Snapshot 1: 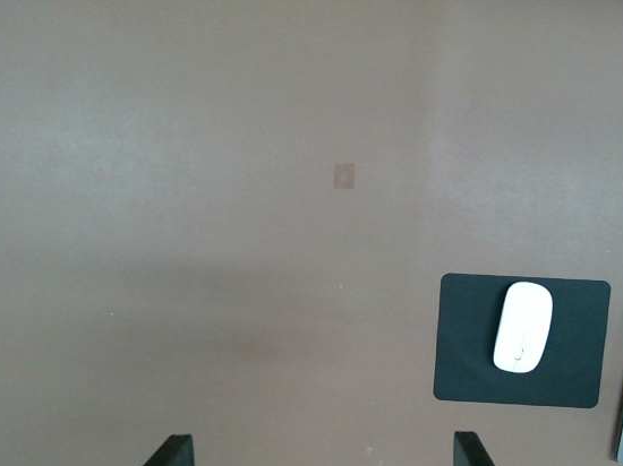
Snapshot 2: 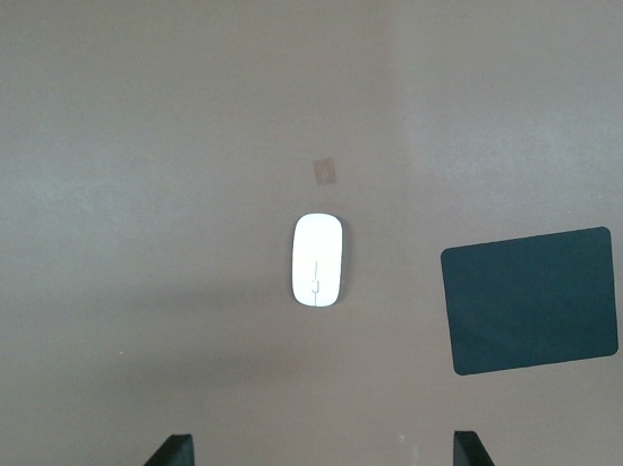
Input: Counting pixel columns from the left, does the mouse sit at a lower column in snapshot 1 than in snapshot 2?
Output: No.
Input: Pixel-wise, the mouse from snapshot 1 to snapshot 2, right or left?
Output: Left.
